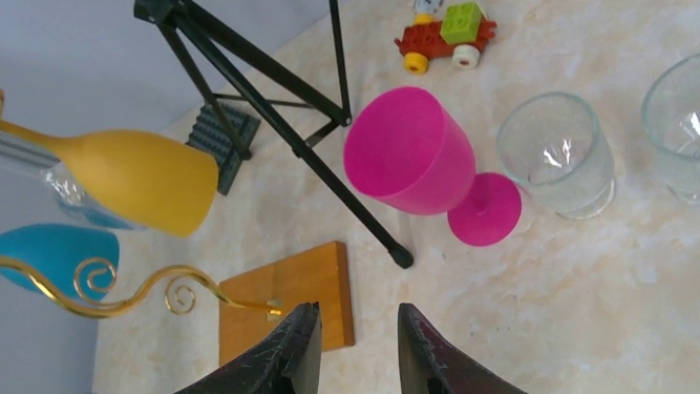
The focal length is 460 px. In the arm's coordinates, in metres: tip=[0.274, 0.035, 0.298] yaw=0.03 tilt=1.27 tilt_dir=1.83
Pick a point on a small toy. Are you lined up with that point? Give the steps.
Small toy: at (452, 38)
Going straight down, the gripper lands at: (568, 362)
Offset right in the image ≈ -0.056 m
Offset up in the image ≈ 0.321 m
Image right, in the arm's axes = (cos(yaw), sin(yaw)) = (cos(0.03), sin(0.03)) = (1.000, 0.030)
Image up, in the arm's axes = (-sin(yaw), cos(yaw)) = (-0.030, 1.000)
Move = offset right × image right + offset up × image up = -0.056 × (1.000, 0.030) + 0.321 × (-0.030, 1.000) = (-0.066, 0.319) m
Target = tip + move = (0.274, 0.035) + (-0.066, 0.319) = (0.208, 0.354) m
Distance to move = √((-0.066)² + 0.319²) = 0.326 m
Lined up (within 0.02 m)? 0.326 ≥ 0.02, so no
